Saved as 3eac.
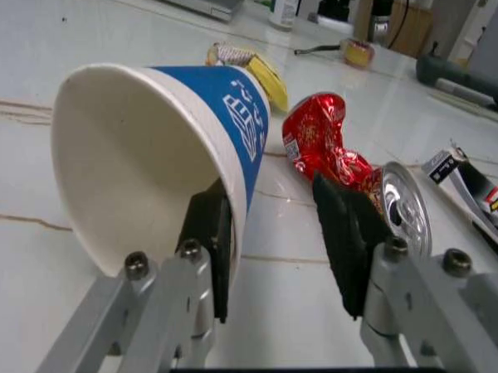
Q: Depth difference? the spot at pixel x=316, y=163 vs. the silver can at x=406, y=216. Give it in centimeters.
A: Roughly 3.8 cm.
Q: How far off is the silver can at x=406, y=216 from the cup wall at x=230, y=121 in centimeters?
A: Roughly 12.8 cm.
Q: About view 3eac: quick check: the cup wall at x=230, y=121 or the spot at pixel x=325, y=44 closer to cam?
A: The cup wall at x=230, y=121.
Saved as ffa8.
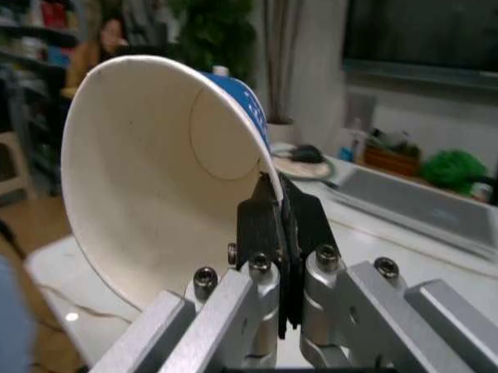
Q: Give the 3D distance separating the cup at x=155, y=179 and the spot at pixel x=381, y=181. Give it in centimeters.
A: Roughly 66.0 cm.
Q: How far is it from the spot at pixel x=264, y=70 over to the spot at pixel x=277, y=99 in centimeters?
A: Roughly 44.9 cm.
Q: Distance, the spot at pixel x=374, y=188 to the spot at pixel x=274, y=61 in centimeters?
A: Roughly 203.4 cm.
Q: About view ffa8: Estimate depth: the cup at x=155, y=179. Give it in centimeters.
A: Roughly 19.2 cm.
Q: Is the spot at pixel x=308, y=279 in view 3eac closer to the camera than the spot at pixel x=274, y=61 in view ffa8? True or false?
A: True.
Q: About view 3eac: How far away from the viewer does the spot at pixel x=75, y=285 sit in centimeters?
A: Roughly 13.2 cm.
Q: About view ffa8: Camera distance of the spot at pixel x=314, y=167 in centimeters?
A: Roughly 81.0 cm.
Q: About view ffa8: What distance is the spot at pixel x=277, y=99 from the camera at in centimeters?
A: Roughly 260.4 cm.
